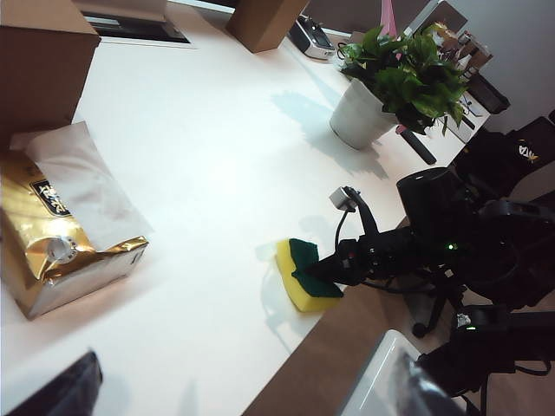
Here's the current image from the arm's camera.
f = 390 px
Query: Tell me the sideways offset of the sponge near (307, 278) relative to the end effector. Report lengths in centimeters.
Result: 3.6 cm to the right.
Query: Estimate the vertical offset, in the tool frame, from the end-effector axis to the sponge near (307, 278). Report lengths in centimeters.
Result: 25.7 cm down.
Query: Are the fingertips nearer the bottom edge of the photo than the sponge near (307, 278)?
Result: Yes.
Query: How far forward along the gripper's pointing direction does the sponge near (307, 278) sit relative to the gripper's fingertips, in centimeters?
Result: 35.0 cm.
